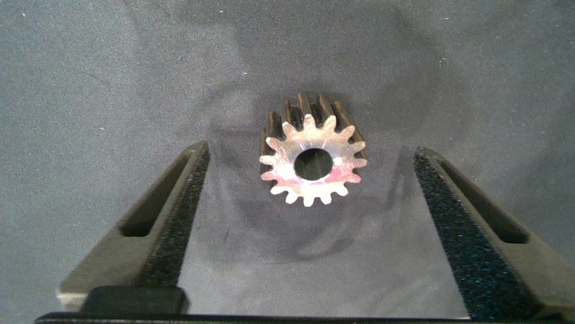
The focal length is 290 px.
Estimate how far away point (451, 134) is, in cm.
13.6
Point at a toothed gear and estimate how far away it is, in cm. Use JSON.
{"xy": [314, 130], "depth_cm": 10.3}
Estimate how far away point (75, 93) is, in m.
0.115
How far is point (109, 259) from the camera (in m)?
0.071
